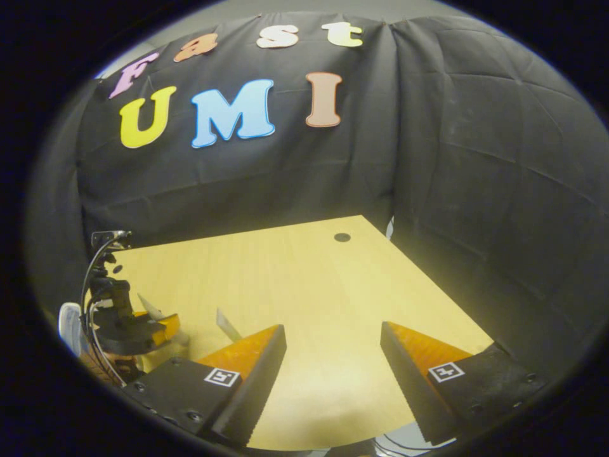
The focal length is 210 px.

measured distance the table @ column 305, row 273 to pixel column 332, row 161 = 58.0 centimetres
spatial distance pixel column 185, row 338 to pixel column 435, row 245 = 96.9 centimetres
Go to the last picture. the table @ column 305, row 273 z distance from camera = 49.4 centimetres
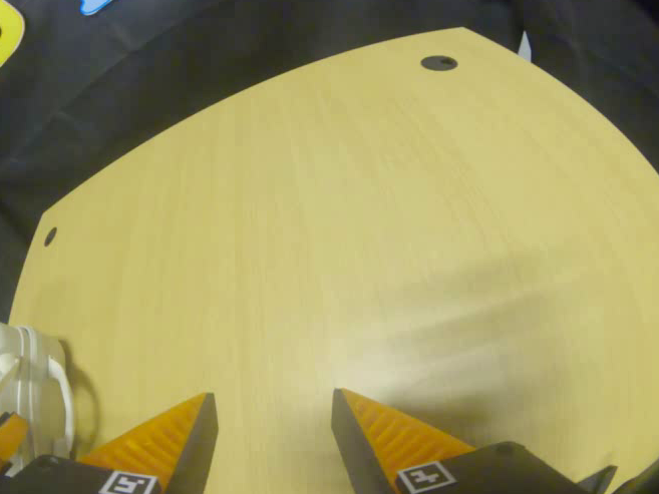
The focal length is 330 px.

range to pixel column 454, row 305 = 23.0 centimetres
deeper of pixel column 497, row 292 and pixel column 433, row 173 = pixel column 433, row 173
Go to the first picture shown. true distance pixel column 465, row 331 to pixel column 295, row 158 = 85.6 centimetres
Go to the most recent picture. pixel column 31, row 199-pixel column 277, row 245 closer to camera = pixel column 277, row 245
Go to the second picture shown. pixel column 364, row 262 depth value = 27.5 centimetres
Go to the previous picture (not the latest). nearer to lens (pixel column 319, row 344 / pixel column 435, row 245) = pixel column 319, row 344
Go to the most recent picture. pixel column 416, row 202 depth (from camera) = 28.8 centimetres
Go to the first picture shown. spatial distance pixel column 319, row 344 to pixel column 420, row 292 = 26.0 centimetres
